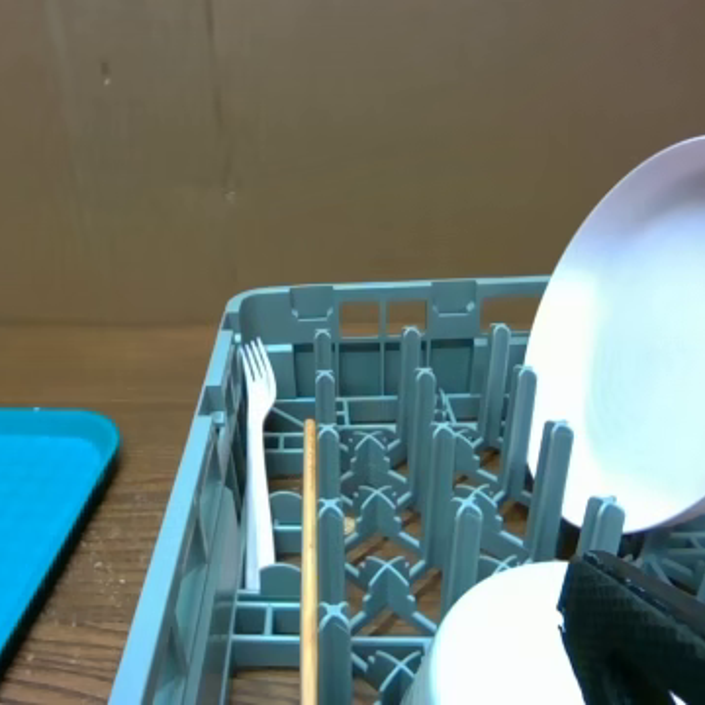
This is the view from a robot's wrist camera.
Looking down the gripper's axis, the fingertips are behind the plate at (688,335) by 19.8 cm.
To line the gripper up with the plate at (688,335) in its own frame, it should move 19.5 cm to the right and 4.4 cm down.
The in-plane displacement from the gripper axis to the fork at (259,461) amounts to 0.3 cm to the left and 13.3 cm down.
